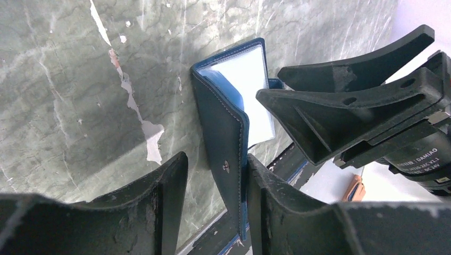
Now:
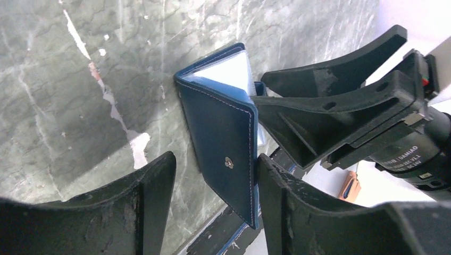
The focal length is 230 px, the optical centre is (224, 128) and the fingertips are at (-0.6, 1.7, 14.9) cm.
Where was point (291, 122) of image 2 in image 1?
[307, 117]
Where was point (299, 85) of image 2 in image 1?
[316, 82]
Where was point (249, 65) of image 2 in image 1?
[264, 62]
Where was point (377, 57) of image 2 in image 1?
[400, 57]
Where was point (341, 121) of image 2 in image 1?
[360, 117]
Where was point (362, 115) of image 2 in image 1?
[383, 111]
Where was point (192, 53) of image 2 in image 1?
[211, 46]
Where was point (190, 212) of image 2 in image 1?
[198, 207]
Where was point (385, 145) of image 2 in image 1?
[404, 144]
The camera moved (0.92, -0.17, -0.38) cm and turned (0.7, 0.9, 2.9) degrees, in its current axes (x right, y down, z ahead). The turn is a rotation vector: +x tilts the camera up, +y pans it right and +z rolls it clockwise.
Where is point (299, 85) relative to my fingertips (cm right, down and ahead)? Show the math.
Match in image 1: (316, 82)
Lens distortion: small, but the point shifts too little to triangulate reliably
Estimated depth ≈ 22.2 cm
Right of the camera = (x − centre x) × depth / focal length = (299 − 224) × 22.2 / 230 = 7.2 cm
Down from the camera = (y − centre y) × depth / focal length = (85 − 128) × 22.2 / 230 = -4.2 cm
Offset = (right, down, depth) − fingertips = (7.2, -4.2, 22.2) − (-0.6, 1.7, 14.9) = (7.8, -5.9, 7.3) cm
Is that point where the fingertips would close? no
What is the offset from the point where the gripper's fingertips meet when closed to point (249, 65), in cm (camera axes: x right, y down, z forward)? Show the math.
Match in image 1: (264, 62)
Lens distortion: small
With the camera's turn undone = (264, 62) rotated by (-0.7, -0.9, -2.9) degrees = (257, 63)
Shift in x = 257 − 249 = 8 px, too small to triangulate
Estimated depth ≈ 22.2 cm
Right of the camera = (x − centre x) × depth / focal length = (249 − 224) × 22.2 / 230 = 2.4 cm
Down from the camera = (y − centre y) × depth / focal length = (65 − 128) × 22.2 / 230 = -6.1 cm
Offset = (right, down, depth) − fingertips = (2.4, -6.1, 22.2) − (-0.6, 1.7, 14.9) = (3.0, -7.8, 7.3) cm
Is that point where the fingertips would close? no
